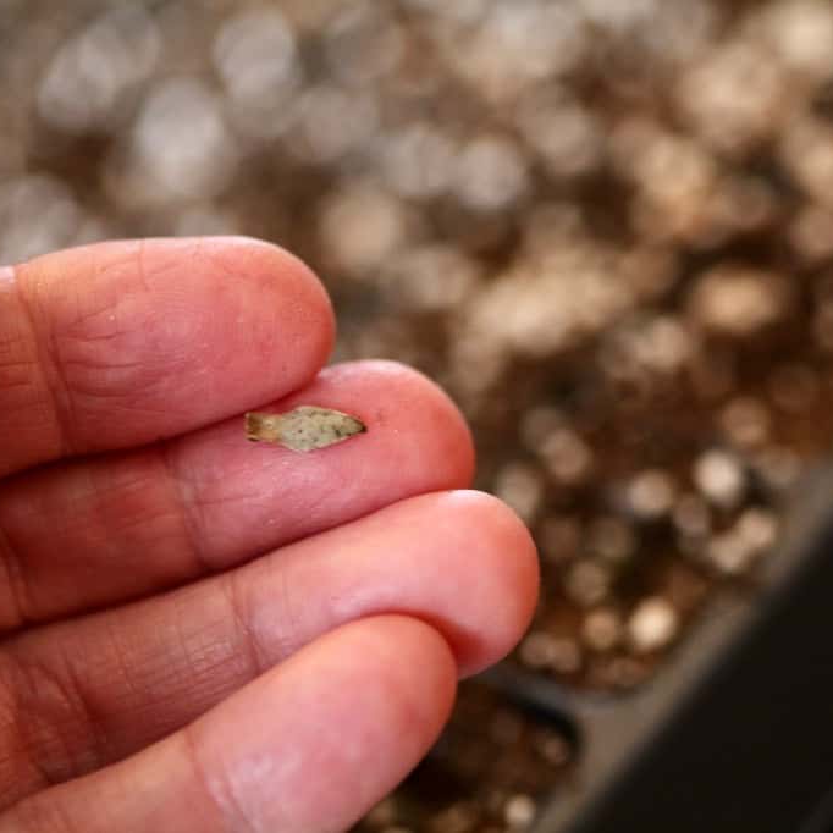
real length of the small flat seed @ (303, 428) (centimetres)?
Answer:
I make the small flat seed @ (303, 428) about 1.0 centimetres.
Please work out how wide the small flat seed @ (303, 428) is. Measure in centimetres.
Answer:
I'd estimate 0.4 centimetres.
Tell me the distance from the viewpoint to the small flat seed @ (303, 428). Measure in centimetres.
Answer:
It's roughly 19.0 centimetres from the lens.
